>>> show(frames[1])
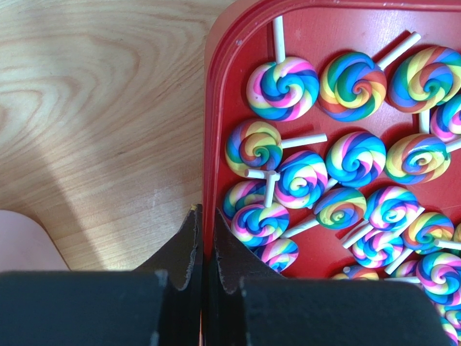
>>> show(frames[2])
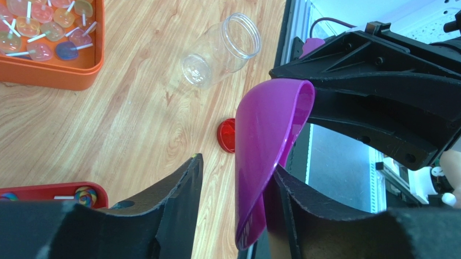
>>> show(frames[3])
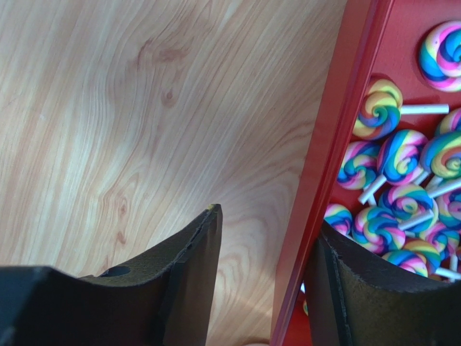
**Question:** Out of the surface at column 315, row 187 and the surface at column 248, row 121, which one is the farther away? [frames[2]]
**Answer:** The surface at column 315, row 187 is more distant.

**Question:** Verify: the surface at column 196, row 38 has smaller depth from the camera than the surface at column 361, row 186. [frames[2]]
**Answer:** Yes

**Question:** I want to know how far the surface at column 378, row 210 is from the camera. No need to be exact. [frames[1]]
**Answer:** About 0.16 metres.

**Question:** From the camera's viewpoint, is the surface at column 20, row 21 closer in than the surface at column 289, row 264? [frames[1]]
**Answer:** Yes

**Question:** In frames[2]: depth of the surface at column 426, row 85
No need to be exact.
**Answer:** Somewhere near 0.14 metres.

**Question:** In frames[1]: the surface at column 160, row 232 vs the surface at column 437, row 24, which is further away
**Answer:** I think the surface at column 160, row 232.

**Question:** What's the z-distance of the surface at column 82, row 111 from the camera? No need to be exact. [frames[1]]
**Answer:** Estimated at 0.15 metres.

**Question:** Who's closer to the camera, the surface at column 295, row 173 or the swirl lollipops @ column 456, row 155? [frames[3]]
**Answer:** Closer: the swirl lollipops @ column 456, row 155

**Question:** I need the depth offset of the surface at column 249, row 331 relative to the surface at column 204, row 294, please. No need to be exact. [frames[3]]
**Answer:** by 0.12 metres

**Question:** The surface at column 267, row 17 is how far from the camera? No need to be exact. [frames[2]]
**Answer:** It's 0.60 metres away.

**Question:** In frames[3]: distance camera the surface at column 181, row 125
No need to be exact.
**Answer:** The camera is 0.16 metres from the surface at column 181, row 125.

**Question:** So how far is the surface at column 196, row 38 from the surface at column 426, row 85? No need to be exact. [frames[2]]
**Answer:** The distance is about 0.37 metres.

